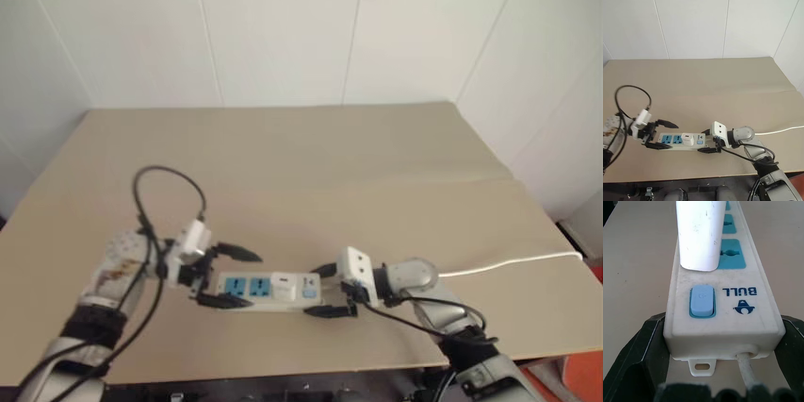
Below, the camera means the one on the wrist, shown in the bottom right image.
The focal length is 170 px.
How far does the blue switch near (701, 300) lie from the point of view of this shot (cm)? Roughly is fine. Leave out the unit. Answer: 8
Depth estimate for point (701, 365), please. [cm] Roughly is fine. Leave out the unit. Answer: 10
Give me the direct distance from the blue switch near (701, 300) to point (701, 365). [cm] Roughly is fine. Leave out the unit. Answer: 4
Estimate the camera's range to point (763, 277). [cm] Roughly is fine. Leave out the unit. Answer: 9
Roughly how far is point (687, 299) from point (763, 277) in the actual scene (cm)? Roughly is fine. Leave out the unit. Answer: 5
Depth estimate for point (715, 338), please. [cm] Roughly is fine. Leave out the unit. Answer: 8
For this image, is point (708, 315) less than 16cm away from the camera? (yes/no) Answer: Yes
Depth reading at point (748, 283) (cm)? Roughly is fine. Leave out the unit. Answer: 9
